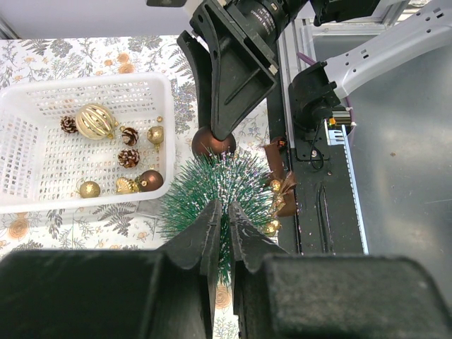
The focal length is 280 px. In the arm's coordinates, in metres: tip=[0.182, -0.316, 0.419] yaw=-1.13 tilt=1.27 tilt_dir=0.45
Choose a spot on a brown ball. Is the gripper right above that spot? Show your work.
Brown ball: at (205, 144)
Going straight down, the gripper lands at: (229, 265)
Offset right in the picture ≈ -0.022 m
Offset up in the picture ≈ 0.094 m
Picture right, in the arm's axes = (cos(yaw), sin(yaw)) = (cos(-1.13), sin(-1.13)) = (0.427, -0.904)
Picture up, in the arm's axes = (-sin(yaw), cos(yaw)) = (0.904, 0.427)
Move = offset right · picture right + offset up · picture up = -0.022 · (0.427, -0.904) + 0.094 · (0.904, 0.427) = (0.076, 0.060) m
Target = tip + move = (0.182, -0.316) + (0.076, 0.060) = (0.258, -0.256) m
Length of the move = √(0.076² + 0.060²) = 0.097 m
Lined up (within 0.02 m)? 0.097 ≥ 0.02, so no
